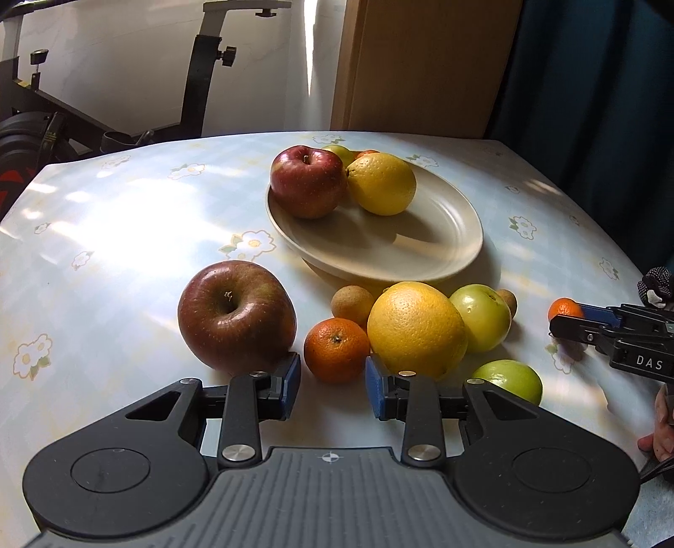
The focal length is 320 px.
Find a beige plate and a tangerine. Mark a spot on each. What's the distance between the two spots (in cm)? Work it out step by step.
Beige plate: at (429, 242), depth ≈ 27.9 cm
Tangerine: at (335, 345), depth ≈ 17.1 cm
Offset in the image plane ≈ 11.3 cm
Depth offset = 27.9 - 17.1 = 10.8 cm
Total distance = √(offset in the image plane² + depth offset²) = √(11.3² + 10.8²) = 15.6 cm
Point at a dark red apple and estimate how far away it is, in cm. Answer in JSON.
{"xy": [237, 320], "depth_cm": 14.6}
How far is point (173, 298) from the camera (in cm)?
21.3
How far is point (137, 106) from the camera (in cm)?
77.9
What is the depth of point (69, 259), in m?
0.22
